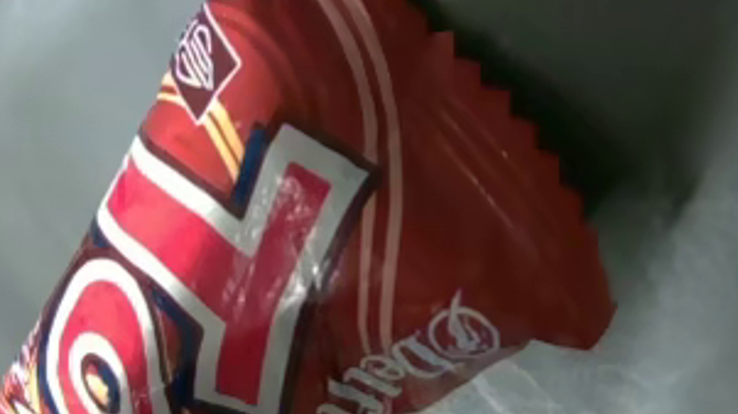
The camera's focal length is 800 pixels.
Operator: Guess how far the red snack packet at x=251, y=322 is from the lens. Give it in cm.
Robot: 7.7
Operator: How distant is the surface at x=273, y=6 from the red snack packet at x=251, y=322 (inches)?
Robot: 1.2
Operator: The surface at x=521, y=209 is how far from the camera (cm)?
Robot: 7.1
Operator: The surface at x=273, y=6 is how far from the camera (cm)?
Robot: 7.5
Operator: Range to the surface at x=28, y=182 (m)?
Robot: 0.116
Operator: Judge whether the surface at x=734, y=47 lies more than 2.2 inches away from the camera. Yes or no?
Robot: Yes
